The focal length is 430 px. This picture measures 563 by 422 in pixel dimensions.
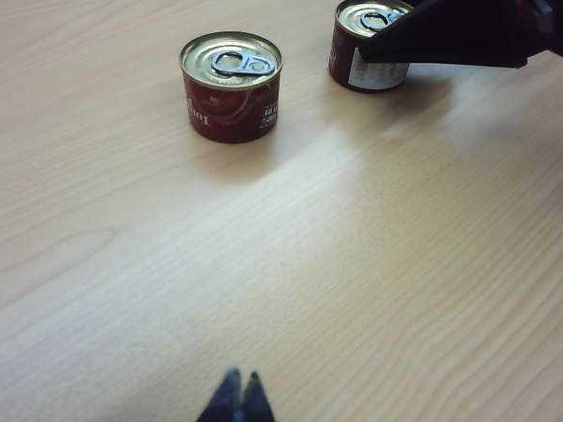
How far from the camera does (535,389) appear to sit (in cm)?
16.6

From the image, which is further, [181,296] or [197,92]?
[197,92]

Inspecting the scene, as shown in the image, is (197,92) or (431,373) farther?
(197,92)

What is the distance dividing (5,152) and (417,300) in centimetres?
22.6

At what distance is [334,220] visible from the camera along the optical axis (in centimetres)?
21.6

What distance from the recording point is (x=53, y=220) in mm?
208

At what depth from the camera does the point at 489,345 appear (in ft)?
0.58

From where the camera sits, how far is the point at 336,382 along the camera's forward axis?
0.17 metres

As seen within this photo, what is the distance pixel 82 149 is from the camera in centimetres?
24.0

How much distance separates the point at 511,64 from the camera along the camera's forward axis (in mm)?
218

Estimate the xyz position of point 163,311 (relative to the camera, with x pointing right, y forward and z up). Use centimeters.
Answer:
(-4.9, 18.1, -4.2)

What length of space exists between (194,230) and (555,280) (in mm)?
171

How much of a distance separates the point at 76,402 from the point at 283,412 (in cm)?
7.5

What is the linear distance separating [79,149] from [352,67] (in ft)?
0.56

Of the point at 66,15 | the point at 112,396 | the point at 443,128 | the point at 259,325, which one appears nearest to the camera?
the point at 112,396

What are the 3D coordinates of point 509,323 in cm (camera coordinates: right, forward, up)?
(9.7, 18.4, -4.8)

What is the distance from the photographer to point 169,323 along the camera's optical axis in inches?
6.97

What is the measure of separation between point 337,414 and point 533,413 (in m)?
0.07

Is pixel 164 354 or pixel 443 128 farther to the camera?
pixel 443 128

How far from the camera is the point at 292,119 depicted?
26.7 cm

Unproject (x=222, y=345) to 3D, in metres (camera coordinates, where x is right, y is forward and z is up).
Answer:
(-0.024, 0.172, -0.054)

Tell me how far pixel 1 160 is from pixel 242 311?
15.8 centimetres

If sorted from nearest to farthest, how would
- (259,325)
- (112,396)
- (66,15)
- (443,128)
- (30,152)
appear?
(112,396) < (259,325) < (30,152) < (443,128) < (66,15)
